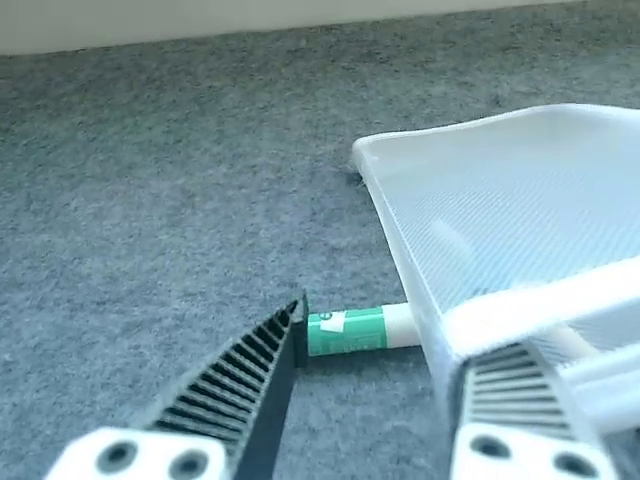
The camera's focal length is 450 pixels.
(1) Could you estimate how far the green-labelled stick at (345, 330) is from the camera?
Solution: 20.5 centimetres
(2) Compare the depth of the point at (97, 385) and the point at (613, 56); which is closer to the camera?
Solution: the point at (97, 385)
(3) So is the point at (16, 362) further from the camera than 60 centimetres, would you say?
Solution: no
